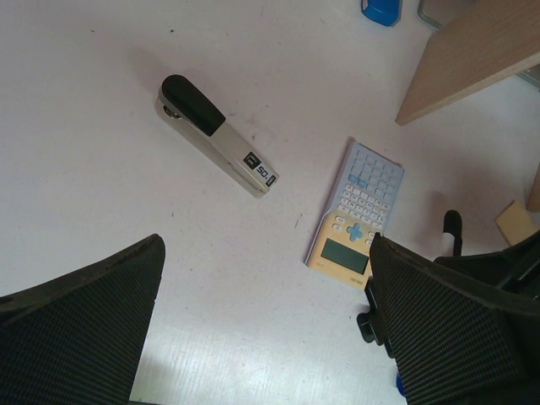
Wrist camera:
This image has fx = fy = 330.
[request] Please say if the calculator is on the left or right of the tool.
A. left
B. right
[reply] B.
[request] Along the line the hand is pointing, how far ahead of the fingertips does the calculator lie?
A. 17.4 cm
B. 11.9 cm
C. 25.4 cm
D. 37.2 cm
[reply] A.
